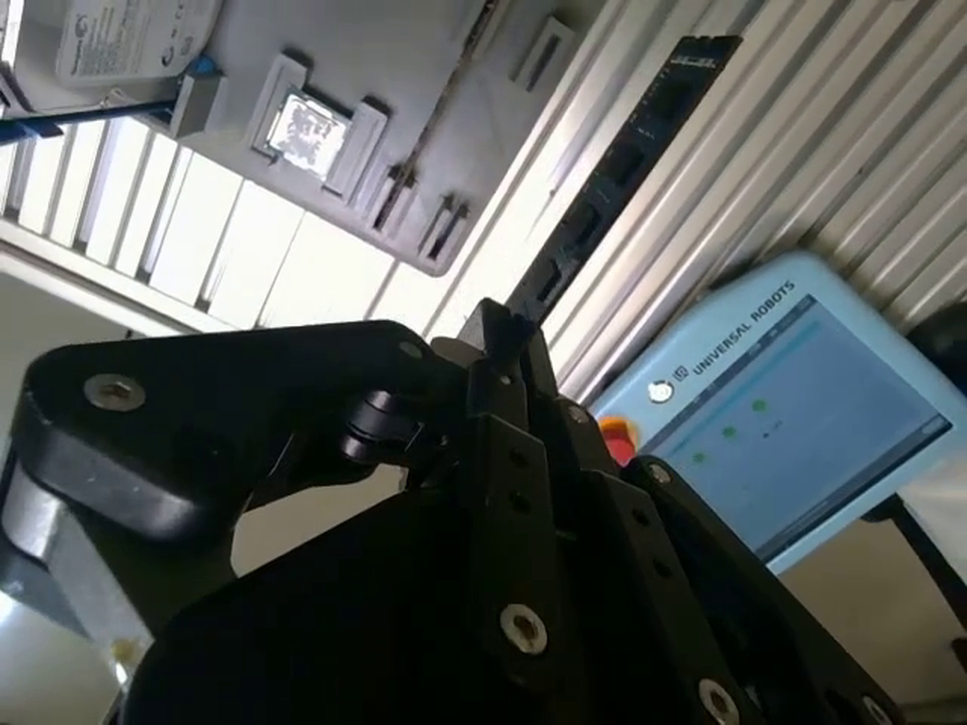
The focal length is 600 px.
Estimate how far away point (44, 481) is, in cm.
6.7
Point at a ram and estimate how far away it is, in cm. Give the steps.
Pixel: (618, 165)
Endpoints: (520, 311), (712, 38)
Apparent span = √((712 - 520)² + (311 - 38)²) = 334 px
Actual span ≈ 7.5 cm
Distance = focal length × actual span / apparent span = 600 × 7.5 / 334 = 13.5 cm
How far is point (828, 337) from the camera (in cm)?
37.8
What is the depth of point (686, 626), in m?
0.071
